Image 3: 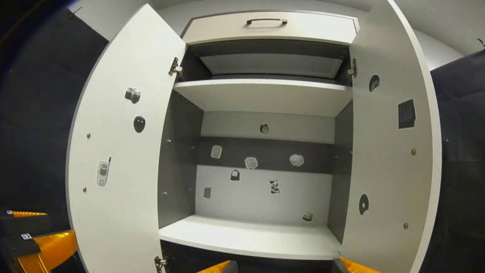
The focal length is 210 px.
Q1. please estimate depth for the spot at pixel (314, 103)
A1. 572mm

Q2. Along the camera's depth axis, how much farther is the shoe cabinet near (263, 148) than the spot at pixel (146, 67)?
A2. 330mm

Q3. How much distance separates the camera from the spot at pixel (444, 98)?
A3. 681mm

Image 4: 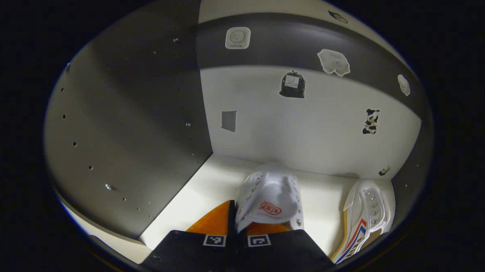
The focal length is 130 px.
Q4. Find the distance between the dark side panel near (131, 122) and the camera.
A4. 100mm

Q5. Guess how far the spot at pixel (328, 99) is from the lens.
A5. 145mm

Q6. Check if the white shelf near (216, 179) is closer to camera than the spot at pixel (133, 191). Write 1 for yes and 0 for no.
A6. 0

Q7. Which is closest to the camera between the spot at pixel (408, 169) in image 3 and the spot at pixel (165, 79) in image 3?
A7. the spot at pixel (408, 169) in image 3

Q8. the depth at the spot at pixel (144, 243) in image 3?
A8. 375mm

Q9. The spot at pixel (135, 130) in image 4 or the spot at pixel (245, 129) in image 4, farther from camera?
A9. the spot at pixel (245, 129) in image 4

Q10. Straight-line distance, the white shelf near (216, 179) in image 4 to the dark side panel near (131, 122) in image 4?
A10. 188mm

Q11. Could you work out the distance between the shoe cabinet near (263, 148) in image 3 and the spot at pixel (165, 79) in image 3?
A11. 431mm

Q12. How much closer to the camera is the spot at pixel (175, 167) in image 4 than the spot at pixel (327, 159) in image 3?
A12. 477mm

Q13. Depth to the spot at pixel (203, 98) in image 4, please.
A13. 214mm

